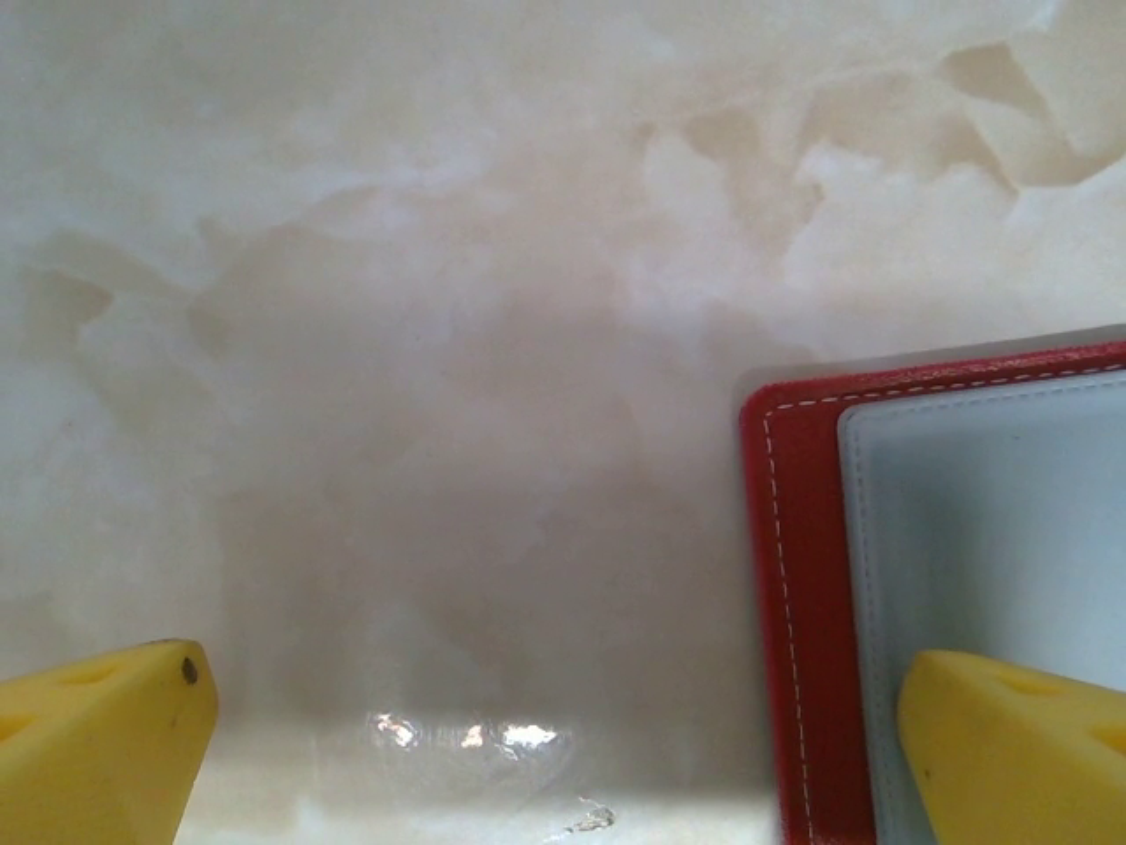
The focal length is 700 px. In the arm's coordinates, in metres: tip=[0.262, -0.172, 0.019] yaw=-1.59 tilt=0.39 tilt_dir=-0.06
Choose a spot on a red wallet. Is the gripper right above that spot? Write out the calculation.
Red wallet: pixel (787, 423)
Going straight down, the gripper lands at: (556, 655)
Gap right in the image ≈ 0.032 m
Gap up in the image ≈ 0.035 m
Image right, in the arm's axes = (cos(yaw), sin(yaw)) = (cos(-1.59), sin(-1.59)) = (-0.019, -1.000)
Image up, in the arm's axes = (-sin(yaw), cos(yaw)) = (1.000, -0.019)
Move = gap right × image right + gap up × image up = 0.032 × (-0.019, -1.000) + 0.035 × (1.000, -0.019) = (0.034, -0.033) m
Target = tip + move = (0.262, -0.172) + (0.034, -0.033) = (0.296, -0.205) m
Length of the move = √(0.034² + (-0.033)²) = 0.047 m
Lined up (within 0.02 m)? 0.047 ≥ 0.02, so no
